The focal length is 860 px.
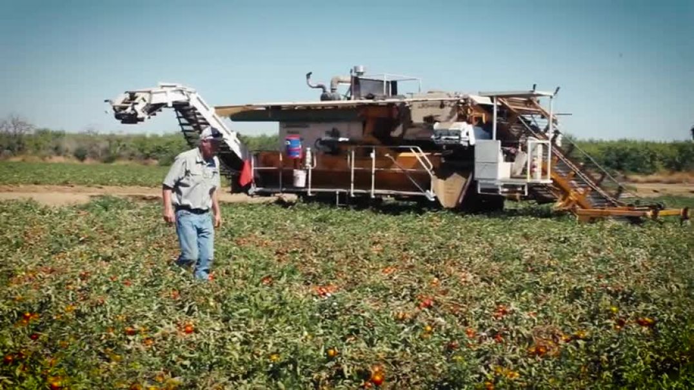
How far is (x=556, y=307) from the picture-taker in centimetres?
752

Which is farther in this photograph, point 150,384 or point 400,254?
point 400,254

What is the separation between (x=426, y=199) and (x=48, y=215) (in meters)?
8.04

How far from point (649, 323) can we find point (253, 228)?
330 inches

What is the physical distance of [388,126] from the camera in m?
19.4

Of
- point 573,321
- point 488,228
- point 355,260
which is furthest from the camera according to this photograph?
point 488,228

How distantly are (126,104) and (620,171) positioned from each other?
30.5 m

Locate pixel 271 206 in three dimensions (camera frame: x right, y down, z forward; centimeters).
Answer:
(-171, 27, 1942)

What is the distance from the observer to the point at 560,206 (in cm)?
1728

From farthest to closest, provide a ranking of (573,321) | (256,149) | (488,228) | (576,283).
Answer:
(256,149) → (488,228) → (576,283) → (573,321)

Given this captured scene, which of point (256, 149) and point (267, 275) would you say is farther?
point (256, 149)

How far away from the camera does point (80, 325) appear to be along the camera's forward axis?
6141 mm

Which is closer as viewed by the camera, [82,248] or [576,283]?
[576,283]

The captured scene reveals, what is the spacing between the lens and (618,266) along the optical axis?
396 inches

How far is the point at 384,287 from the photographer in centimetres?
875

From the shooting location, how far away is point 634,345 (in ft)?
19.1

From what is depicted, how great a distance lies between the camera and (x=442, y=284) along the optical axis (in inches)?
356

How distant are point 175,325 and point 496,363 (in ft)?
7.79

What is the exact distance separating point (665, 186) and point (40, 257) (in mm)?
32589

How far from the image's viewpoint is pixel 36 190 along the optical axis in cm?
2814

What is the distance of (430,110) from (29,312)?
12980mm

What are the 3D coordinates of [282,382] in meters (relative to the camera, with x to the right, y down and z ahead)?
(-0.41, 1.18, 5.45)

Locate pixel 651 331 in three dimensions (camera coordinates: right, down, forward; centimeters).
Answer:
(231, 103, 654)
